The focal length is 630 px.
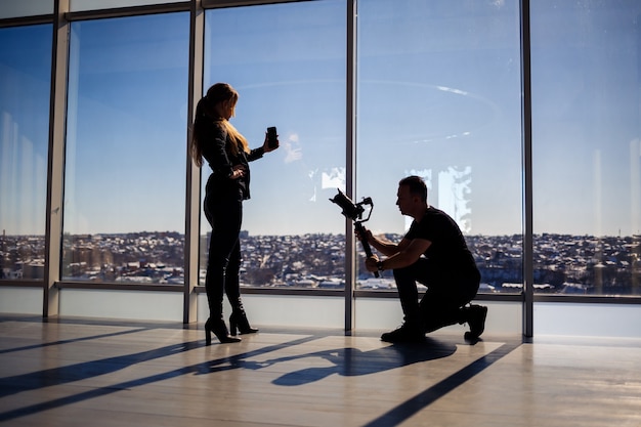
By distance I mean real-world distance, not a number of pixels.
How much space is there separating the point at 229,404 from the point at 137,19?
11.8 feet

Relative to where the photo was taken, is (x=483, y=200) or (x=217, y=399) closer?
(x=217, y=399)

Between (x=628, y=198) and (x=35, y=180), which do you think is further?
(x=35, y=180)

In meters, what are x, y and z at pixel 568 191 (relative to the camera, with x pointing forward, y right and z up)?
(3.94, 1.56, 0.13)

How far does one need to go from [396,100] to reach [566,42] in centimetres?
113

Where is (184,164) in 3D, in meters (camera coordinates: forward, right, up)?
(4.52, -0.98, 0.35)

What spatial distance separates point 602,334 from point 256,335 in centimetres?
207

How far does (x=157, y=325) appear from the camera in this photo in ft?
13.6

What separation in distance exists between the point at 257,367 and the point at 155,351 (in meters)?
0.68

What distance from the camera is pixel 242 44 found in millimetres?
4531

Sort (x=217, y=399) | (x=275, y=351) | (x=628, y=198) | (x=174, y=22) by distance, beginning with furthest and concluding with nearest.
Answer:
(x=174, y=22), (x=628, y=198), (x=275, y=351), (x=217, y=399)

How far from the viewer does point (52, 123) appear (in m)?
4.71

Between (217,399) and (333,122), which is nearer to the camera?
(217,399)

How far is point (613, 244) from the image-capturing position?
3.89 meters

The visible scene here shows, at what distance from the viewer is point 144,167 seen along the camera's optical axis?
464cm

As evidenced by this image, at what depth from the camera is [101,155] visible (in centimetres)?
476

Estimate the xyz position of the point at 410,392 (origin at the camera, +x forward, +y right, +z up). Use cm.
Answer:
(222, 32, -63)

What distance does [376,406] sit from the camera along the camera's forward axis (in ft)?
6.65

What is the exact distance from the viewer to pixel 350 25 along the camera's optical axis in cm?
422

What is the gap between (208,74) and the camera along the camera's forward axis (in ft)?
15.0

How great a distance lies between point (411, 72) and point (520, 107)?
746 mm

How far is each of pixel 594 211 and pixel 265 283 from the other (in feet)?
7.20

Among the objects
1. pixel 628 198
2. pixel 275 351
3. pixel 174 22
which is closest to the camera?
pixel 275 351
